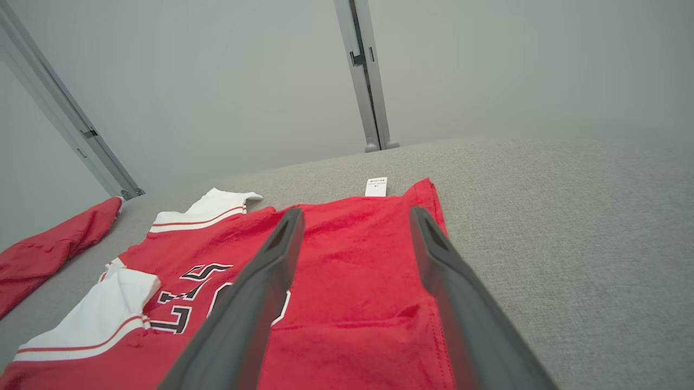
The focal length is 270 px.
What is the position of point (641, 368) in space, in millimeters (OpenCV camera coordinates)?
(175, 105, 148)

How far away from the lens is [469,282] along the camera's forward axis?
0.237 feet

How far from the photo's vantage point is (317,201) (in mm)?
368

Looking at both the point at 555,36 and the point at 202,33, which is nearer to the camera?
the point at 555,36

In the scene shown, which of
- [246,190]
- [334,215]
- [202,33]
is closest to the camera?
[334,215]

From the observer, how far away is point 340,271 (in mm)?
247

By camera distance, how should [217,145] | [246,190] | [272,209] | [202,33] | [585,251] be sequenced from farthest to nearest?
[217,145] → [202,33] → [246,190] → [272,209] → [585,251]

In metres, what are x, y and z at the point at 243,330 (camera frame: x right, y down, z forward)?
(-0.024, 0.032, 0.061)

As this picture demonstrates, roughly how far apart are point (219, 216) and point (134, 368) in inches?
7.71

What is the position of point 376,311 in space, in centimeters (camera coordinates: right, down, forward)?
(2.2, 9.3, 20.9)

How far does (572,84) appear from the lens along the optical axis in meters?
0.670

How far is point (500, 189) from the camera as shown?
0.303m

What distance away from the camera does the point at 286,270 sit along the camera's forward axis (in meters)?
0.085

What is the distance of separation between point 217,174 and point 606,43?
3.935ft

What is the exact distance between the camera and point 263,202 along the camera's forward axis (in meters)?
0.405

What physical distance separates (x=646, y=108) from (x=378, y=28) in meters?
0.734

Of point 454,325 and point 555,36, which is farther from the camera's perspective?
point 555,36

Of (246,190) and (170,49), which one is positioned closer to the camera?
(246,190)

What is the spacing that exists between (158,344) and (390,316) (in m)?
0.206

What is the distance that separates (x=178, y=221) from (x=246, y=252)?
0.492 ft

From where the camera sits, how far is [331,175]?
0.430 metres

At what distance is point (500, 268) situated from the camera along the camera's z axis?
0.222 metres

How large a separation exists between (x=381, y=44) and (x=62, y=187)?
1054mm
